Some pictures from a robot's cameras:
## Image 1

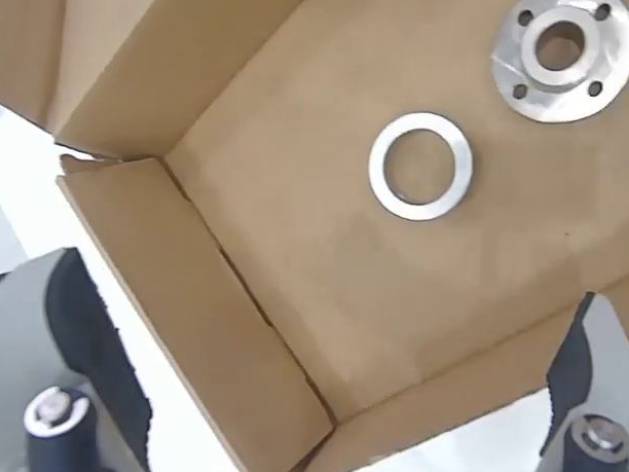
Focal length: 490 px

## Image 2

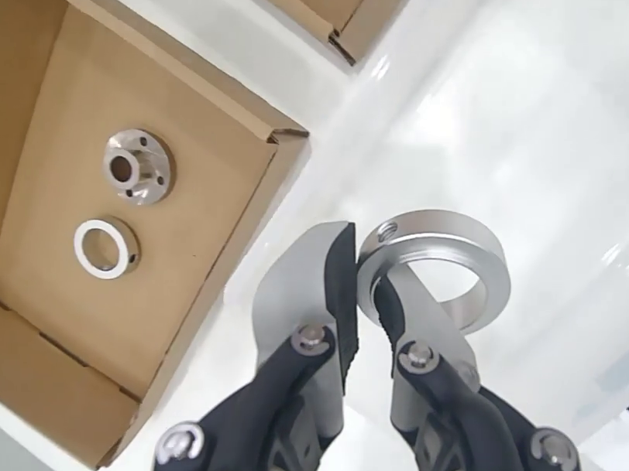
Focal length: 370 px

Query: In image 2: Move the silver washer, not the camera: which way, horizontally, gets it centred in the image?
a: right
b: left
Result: a: right
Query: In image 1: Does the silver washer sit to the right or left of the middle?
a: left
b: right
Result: b: right
